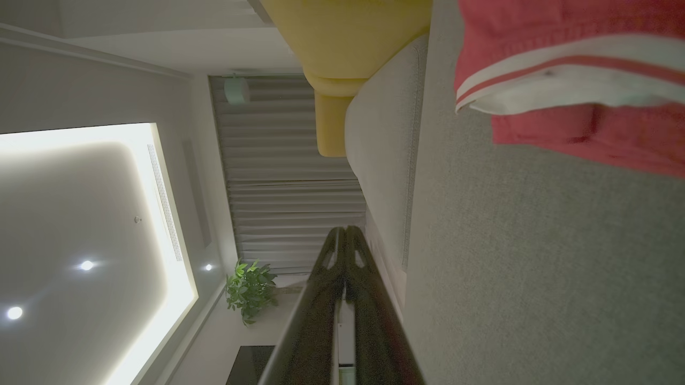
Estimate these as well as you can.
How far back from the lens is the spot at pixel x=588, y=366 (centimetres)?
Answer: 12.2 centimetres
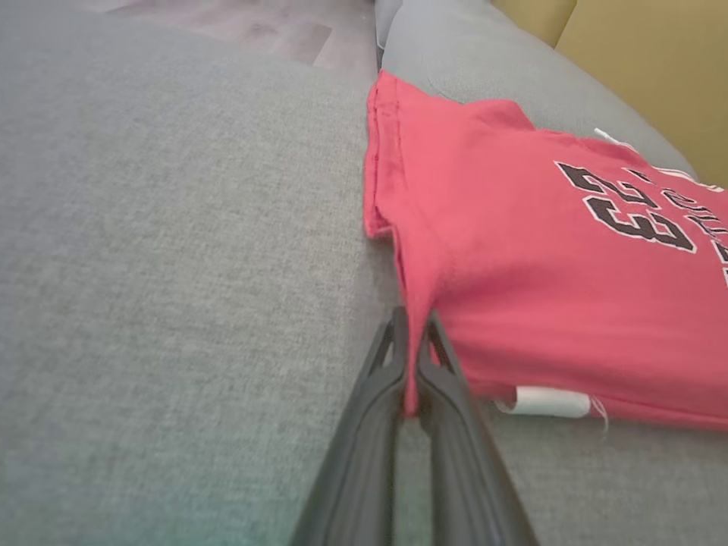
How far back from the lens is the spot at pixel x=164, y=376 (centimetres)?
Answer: 10.6 centimetres
